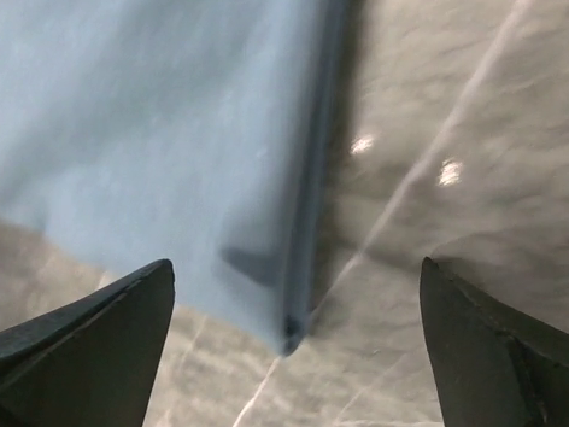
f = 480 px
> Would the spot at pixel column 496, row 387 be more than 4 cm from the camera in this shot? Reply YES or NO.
YES.
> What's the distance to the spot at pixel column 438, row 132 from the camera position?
Approximately 13.0 cm.
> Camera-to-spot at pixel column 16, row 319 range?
Approximately 36.0 cm.
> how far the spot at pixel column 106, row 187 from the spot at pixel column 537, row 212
Approximately 16.6 cm.
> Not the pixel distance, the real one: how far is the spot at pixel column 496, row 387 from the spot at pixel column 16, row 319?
Approximately 36.7 cm.
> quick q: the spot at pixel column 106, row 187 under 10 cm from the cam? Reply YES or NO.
NO.
